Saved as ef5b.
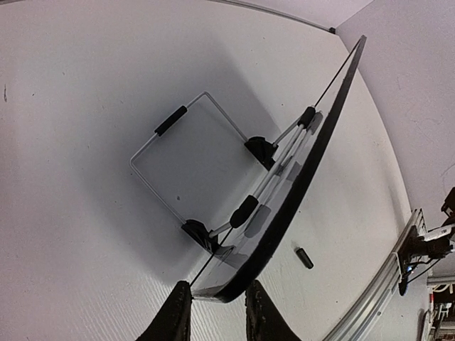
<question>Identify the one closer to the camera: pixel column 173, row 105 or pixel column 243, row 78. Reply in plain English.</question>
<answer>Pixel column 173, row 105 is nearer.</answer>
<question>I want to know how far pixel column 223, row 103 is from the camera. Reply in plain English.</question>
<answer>37 centimetres from the camera.</answer>
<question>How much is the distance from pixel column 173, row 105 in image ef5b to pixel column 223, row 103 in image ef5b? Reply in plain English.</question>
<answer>Roughly 8 centimetres.</answer>
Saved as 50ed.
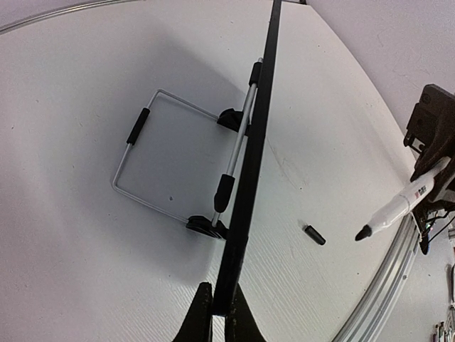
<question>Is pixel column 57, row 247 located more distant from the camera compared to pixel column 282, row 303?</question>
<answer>No</answer>
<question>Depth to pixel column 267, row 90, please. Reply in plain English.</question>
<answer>It's 9 centimetres away.</answer>
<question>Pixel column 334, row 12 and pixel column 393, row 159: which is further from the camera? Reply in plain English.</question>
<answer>Pixel column 334, row 12 is further away.</answer>
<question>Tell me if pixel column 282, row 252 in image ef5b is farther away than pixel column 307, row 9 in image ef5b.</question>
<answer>No</answer>
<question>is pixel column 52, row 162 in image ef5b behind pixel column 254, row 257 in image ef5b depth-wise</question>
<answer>Yes</answer>
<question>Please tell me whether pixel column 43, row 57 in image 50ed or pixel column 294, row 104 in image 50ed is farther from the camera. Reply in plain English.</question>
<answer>Probably pixel column 294, row 104 in image 50ed.</answer>
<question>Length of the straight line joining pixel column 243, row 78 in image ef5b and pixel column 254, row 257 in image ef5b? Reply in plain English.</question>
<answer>That's roughly 38 centimetres.</answer>
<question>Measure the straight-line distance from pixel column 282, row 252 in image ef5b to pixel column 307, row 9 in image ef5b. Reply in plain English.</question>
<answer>Best guess: 71 centimetres.</answer>
